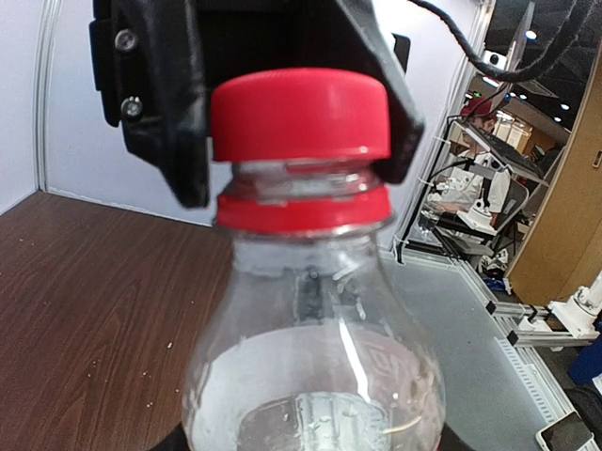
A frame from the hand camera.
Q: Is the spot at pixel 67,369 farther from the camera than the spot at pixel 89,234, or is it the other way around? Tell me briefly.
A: I'd go with the spot at pixel 89,234.
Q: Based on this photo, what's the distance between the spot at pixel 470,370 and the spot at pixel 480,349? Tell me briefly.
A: 8.3 cm or so.
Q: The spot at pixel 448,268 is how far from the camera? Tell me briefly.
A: I'd say 85.0 cm.
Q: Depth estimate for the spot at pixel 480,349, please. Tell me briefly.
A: About 55.7 cm.
